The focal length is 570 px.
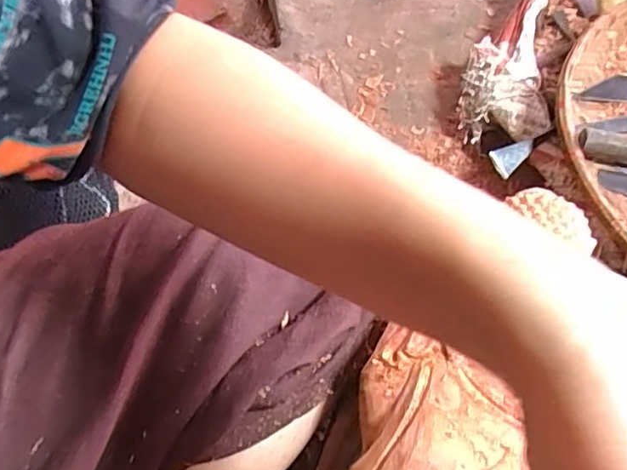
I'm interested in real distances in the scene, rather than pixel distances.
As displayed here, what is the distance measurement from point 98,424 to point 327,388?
12.4 cm

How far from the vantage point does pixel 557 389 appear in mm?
119

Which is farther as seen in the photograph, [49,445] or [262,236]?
[49,445]

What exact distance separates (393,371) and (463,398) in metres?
0.042

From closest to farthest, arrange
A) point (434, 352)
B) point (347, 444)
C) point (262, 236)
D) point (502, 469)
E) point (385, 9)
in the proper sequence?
1. point (262, 236)
2. point (502, 469)
3. point (434, 352)
4. point (347, 444)
5. point (385, 9)

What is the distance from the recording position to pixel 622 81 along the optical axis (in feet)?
1.519

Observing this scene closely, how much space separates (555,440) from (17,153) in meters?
0.193

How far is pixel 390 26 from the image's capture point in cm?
64.8

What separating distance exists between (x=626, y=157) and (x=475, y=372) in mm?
242

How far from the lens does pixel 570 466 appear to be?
4.63 inches

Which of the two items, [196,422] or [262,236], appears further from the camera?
[196,422]

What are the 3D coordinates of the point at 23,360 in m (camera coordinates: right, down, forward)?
(-0.158, 0.068, 0.313)

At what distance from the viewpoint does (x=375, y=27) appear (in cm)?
64.8

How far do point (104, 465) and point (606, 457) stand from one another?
0.269m

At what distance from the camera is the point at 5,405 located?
1.008 ft

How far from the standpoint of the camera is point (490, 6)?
2.142 feet

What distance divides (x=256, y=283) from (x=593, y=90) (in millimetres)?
327

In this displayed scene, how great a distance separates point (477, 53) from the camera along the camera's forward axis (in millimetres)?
536

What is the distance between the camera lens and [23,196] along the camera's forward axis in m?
0.433

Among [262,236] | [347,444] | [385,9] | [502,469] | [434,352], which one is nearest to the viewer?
[262,236]

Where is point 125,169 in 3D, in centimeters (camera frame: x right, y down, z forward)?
(-7.7, -2.7, 23.0)

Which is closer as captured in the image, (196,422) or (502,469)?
(502,469)

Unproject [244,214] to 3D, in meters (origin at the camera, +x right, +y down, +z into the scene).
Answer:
(-0.023, -0.007, 0.191)
